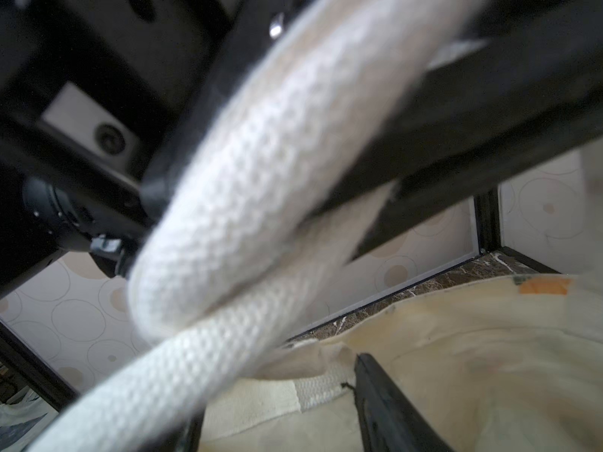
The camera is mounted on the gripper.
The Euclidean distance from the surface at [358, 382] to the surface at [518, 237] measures 627 mm.
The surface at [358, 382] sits 90 mm from the camera.
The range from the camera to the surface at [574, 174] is 415 mm.
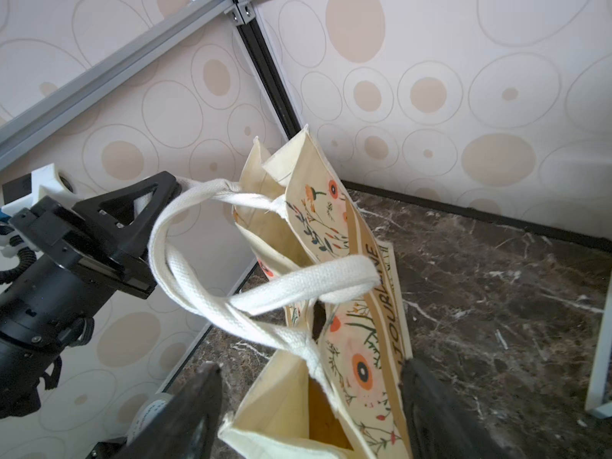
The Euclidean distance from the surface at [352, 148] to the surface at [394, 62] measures 215 mm.
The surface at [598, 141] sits 330 mm from the camera.
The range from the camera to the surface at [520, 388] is 330 mm.
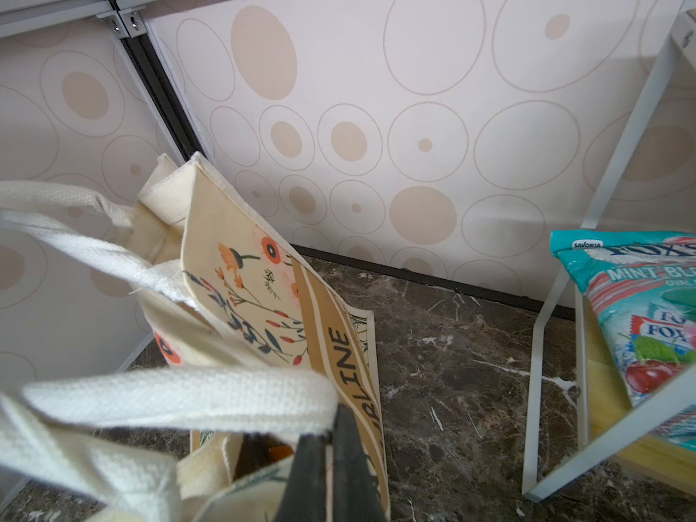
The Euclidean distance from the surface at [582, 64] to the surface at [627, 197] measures 156 mm.
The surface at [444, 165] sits 403 mm from the camera.
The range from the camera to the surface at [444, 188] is 427 mm.
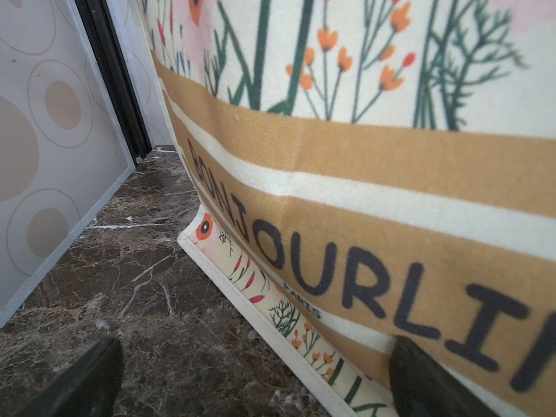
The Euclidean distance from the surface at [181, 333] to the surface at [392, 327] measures 172 mm.
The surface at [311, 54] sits 72 mm from the camera.
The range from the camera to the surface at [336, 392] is 177 mm.
